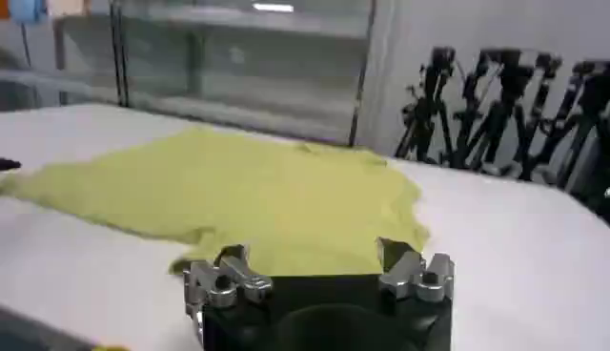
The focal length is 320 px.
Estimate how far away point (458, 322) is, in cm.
25.9
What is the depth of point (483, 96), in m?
1.151
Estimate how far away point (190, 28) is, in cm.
153.1
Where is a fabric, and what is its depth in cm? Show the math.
Location: (211, 189)
Edges: (38, 172), (424, 228)
Apparent span = sqrt((424 - 38)**2 + (228 - 172)**2) = 390 px
Actual span ~ 53.0 cm
Distance from the camera = focal length * actual span / apparent span = 320 * 53.0 / 390 = 43.5 cm
